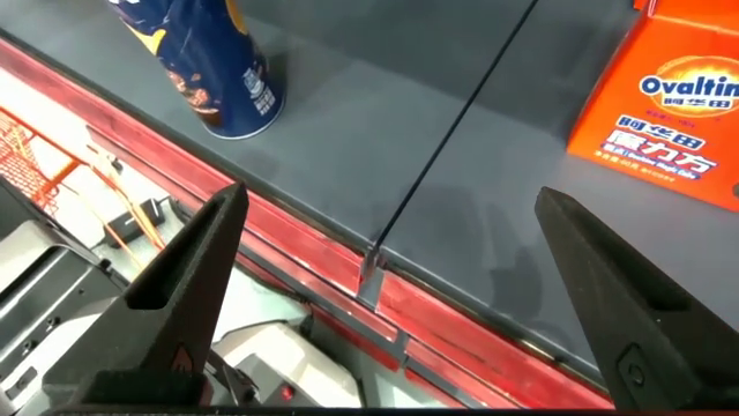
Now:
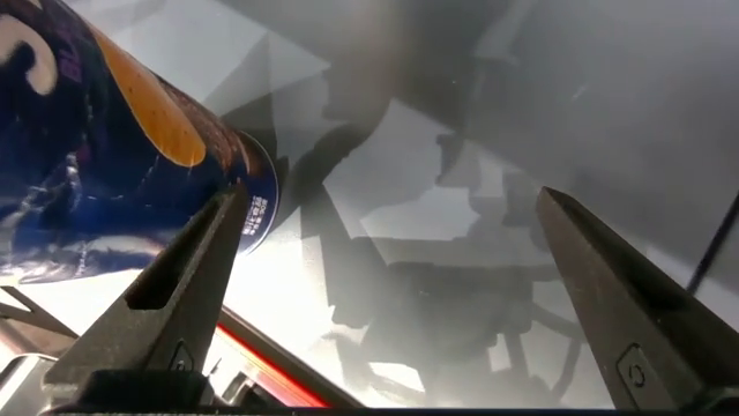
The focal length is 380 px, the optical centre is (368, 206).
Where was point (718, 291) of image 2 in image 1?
[498, 119]
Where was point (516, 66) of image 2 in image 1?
[387, 20]
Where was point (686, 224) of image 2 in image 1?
[481, 87]
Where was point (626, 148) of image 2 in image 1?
[447, 53]
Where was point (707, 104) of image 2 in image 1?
[494, 29]
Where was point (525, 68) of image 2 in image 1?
[392, 21]
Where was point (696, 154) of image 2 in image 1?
[488, 53]
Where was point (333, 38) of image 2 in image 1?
[284, 16]
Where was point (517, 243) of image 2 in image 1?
[381, 104]
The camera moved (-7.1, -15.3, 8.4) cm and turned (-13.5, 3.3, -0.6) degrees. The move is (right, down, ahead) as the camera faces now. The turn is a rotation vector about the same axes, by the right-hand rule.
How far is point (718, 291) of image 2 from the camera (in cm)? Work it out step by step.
Match in image 1: (498, 119)
Lens distortion: small
Without the rotation = (498, 119) rotated by (13.5, -3.3, 0.6) degrees = (485, 22)
Parallax in y = 22 - 291 = -269 px
Pixels from centre = 22 - 206 = -184 px
Depth = (focal length * move down - pixels from centre * move ahead) / parallax = (380 * (-15.3) - (-184) * 8.4) / (-269) = (-5814 - (-1545.6)) / (-269) = -4268.4 / (-269) = 15.9 cm
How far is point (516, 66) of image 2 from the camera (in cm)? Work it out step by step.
Match in image 1: (387, 20)
Lens distortion: small
Without the rotation = (387, 20) rotated by (13.5, -3.3, 0.6) degrees = (369, -108)
Parallax in y = -108 - 66 = -174 px
Pixels from centre = -108 - 206 = -314 px
Depth = (focal length * move down - pixels from centre * move ahead) / parallax = (380 * (-15.3) - (-314) * 8.4) / (-174) = (-5814 - (-2637.6)) / (-174) = -3176.4 / (-174) = 18.3 cm
